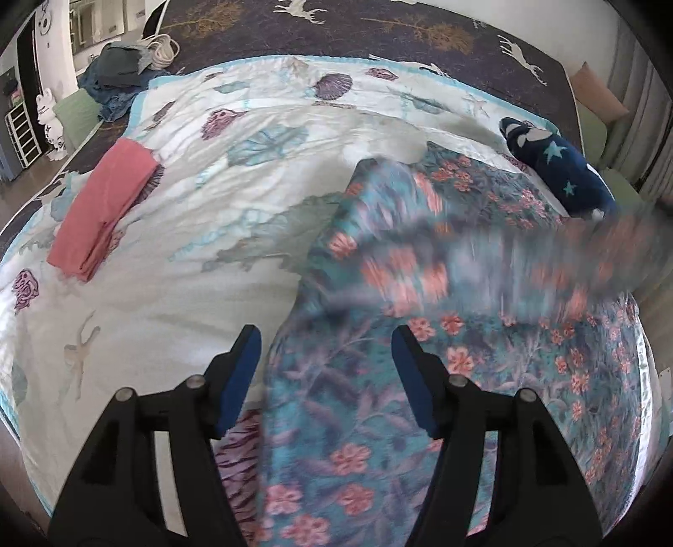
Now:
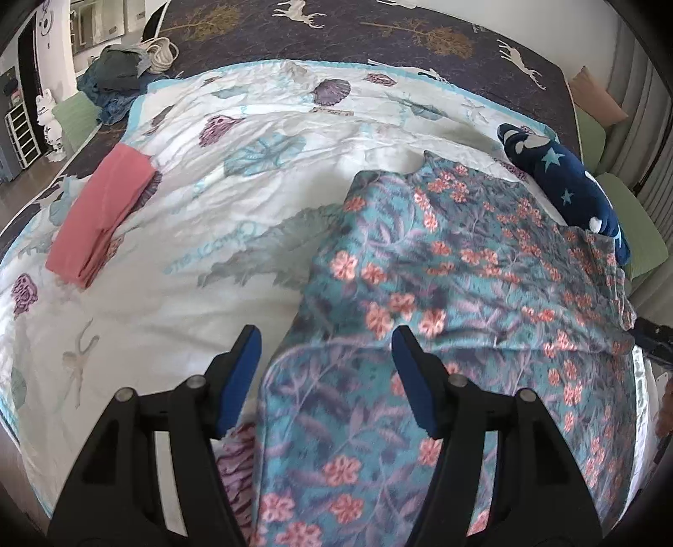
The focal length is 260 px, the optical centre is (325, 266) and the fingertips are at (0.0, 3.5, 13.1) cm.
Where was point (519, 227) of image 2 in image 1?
[523, 217]
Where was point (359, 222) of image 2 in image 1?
[357, 205]
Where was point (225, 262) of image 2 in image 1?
[229, 248]
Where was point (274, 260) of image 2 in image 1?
[279, 246]
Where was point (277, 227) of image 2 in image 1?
[281, 214]
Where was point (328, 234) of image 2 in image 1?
[330, 220]
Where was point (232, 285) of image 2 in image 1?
[237, 271]
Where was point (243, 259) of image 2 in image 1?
[247, 245]
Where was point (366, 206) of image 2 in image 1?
[365, 190]
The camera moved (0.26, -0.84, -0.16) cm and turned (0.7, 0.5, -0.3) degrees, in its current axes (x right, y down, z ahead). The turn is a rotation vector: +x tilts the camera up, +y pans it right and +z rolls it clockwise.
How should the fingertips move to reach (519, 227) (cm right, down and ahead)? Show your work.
In image 1: (523, 217)
Lens distortion: too large to triangulate
Depth by eye ~ 24.2 cm
Right of the camera ~ 23.1 cm
Down from the camera ~ -4.6 cm
Offset = (right, down, depth) - fingertips = (23.1, -4.6, 24.2) - (0.0, 3.5, 13.1) = (23.1, -8.1, 11.1) cm
If I closed now, would that point be between the fingertips? no
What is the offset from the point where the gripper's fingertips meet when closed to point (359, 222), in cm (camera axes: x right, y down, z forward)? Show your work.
In image 1: (357, 205)
Lens distortion: too large to triangulate
Depth by eye ~ 19.6 cm
Right of the camera = (x - centre x) * depth / focal length = (359 - 325) * 19.6 / 260 = 2.6 cm
Down from the camera = (y - centre y) * depth / focal length = (222 - 266) * 19.6 / 260 = -3.3 cm
Offset = (right, down, depth) - fingertips = (2.6, -3.3, 19.6) - (0.0, 3.5, 13.1) = (2.6, -6.8, 6.5) cm
If I closed now, would that point be between the fingertips? no
